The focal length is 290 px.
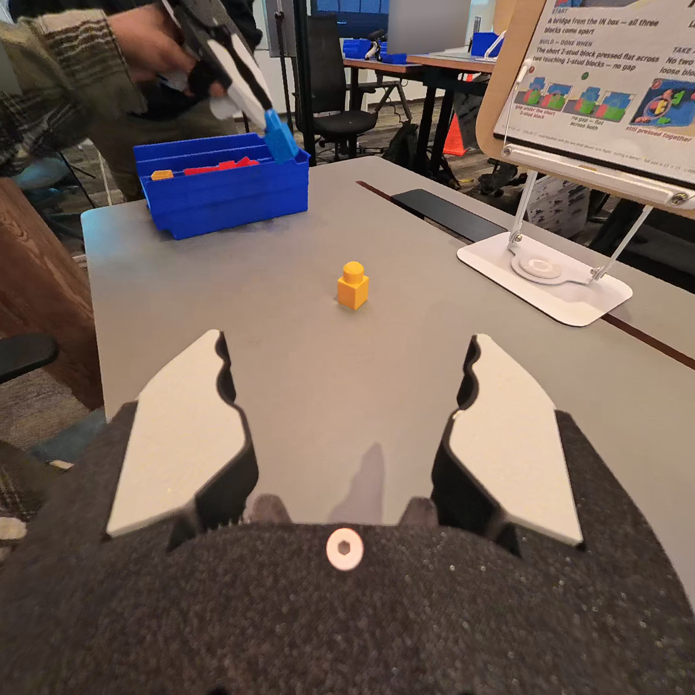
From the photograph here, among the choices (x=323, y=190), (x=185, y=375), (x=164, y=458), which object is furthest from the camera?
(x=323, y=190)

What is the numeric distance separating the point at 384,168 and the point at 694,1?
2.003ft

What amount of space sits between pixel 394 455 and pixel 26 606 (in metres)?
0.252

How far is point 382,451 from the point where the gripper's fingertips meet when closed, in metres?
0.172

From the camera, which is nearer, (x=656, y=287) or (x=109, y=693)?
(x=109, y=693)

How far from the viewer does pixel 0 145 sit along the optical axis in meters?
0.314

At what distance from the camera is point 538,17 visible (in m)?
0.336

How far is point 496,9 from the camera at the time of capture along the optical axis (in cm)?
157.8

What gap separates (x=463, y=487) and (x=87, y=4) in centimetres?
99.6

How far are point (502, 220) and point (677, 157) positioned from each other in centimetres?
31.8

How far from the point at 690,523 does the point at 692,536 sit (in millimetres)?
11

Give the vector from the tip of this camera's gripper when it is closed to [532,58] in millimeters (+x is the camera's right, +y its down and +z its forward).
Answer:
(222, -338, 206)

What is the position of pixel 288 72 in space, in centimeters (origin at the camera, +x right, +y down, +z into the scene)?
(-78.5, -366.5, 389.3)

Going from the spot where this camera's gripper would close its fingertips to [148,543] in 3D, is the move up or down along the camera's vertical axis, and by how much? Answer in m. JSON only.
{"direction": "down", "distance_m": 0.045}

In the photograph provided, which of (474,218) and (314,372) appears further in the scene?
(474,218)

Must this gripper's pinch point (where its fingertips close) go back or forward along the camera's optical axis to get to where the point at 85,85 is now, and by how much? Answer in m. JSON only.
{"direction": "forward", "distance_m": 0.181}

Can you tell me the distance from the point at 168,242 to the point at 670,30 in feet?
2.224

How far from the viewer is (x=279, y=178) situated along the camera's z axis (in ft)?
1.771

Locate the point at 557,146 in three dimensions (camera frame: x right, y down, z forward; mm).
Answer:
(255, -245, 355)

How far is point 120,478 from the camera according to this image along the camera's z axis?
6.3 centimetres

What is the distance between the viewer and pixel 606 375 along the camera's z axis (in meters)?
0.336

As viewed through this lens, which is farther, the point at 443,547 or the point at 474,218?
the point at 474,218

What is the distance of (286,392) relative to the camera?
0.316 m

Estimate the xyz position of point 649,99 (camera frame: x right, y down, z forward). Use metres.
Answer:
(0.302, -0.248, 0.292)

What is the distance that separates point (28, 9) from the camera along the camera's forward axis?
0.572m

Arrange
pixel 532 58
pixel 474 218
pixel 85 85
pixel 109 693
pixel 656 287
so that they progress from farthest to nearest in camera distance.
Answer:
pixel 474 218, pixel 656 287, pixel 532 58, pixel 85 85, pixel 109 693

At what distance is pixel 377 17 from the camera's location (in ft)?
11.176
